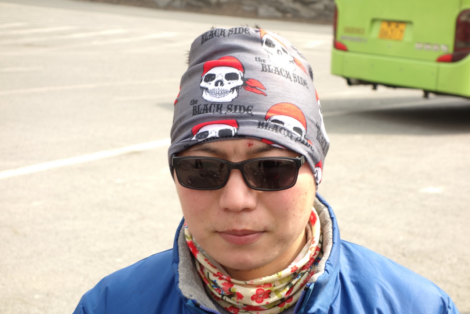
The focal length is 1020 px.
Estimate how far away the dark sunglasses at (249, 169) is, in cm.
115.8
